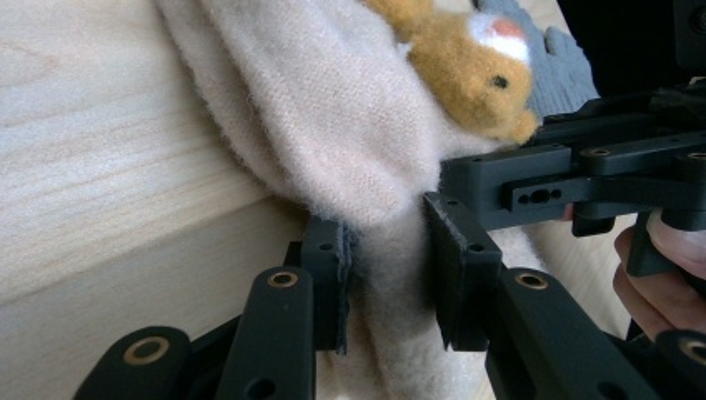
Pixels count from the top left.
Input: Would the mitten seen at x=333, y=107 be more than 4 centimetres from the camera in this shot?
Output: yes
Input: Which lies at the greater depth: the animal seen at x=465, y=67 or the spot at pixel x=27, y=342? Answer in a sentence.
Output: In terms of distance to the camera, between the animal seen at x=465, y=67 and the spot at pixel x=27, y=342 the larger belongs to the animal seen at x=465, y=67.
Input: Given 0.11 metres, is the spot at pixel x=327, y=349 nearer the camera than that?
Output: yes
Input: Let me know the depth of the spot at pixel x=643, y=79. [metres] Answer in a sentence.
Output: The camera sees the spot at pixel x=643, y=79 at a depth of 0.382 metres.
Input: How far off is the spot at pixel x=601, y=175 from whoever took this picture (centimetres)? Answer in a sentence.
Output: From where the picture was taken, the spot at pixel x=601, y=175 is about 10.8 centimetres away.
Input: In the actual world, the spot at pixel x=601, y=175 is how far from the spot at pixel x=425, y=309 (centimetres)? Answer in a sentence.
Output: Measured in 3D, the distance from the spot at pixel x=601, y=175 to the spot at pixel x=425, y=309 is 6.9 centimetres.
